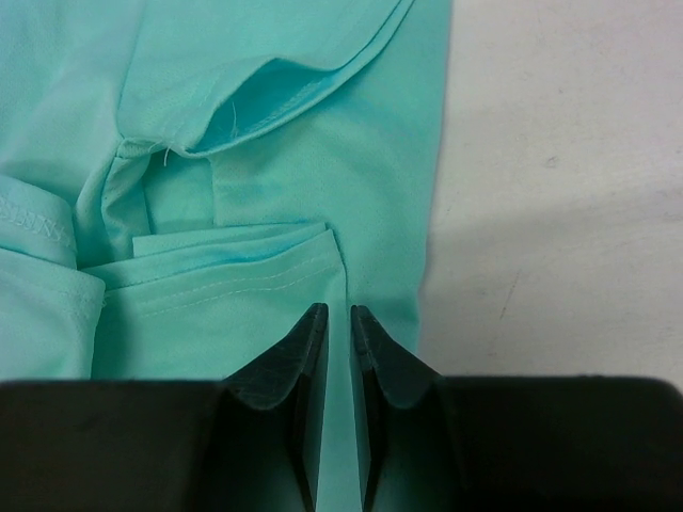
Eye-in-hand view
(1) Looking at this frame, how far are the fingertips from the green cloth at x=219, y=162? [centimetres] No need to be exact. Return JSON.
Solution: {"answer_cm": 8}
